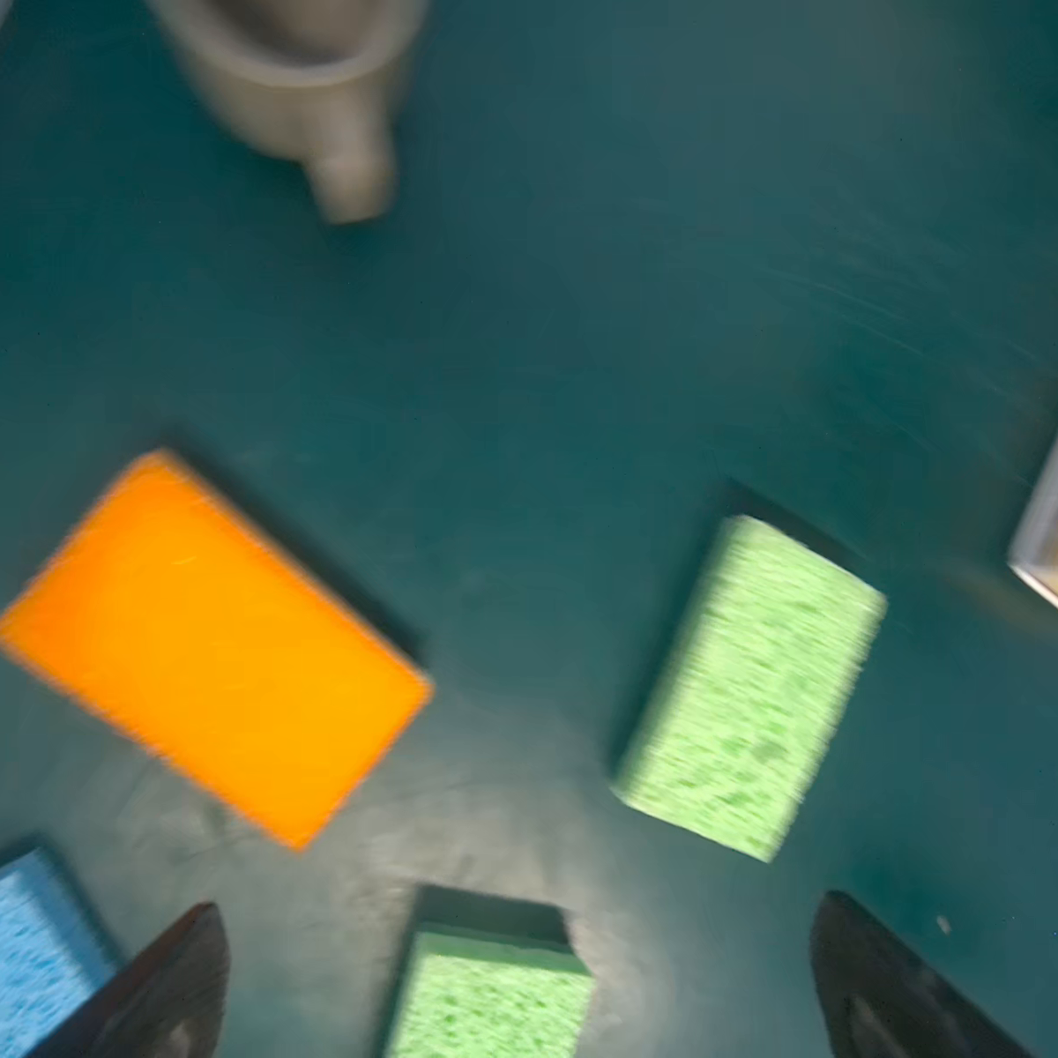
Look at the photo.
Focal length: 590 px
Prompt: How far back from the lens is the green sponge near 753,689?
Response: 23.7 cm

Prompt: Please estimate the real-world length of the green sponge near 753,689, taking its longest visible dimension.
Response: 11.4 cm

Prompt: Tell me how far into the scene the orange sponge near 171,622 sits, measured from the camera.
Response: 19.1 cm

